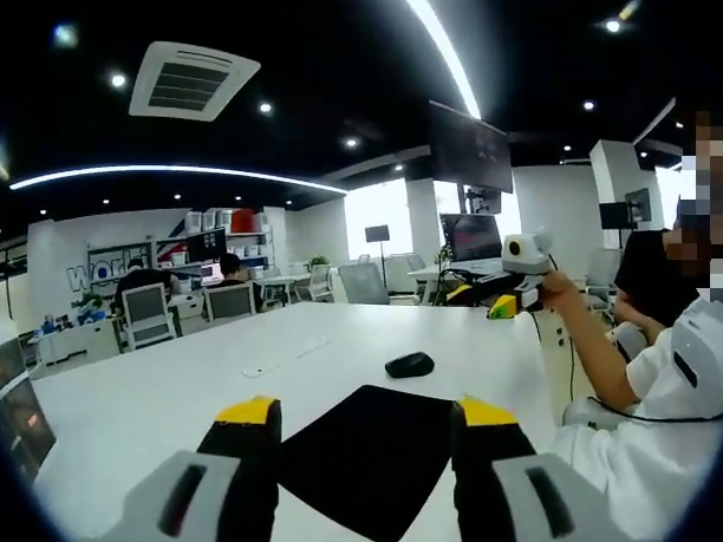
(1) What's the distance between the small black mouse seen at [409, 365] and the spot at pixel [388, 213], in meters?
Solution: 5.359 meters
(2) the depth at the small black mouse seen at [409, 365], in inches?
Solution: 17.4 inches
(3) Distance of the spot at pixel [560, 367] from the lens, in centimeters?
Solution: 142.3 centimeters
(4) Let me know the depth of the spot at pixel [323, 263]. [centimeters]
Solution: 433.7 centimeters
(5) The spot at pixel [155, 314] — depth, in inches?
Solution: 62.5 inches
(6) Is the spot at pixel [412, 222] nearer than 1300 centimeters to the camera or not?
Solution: yes
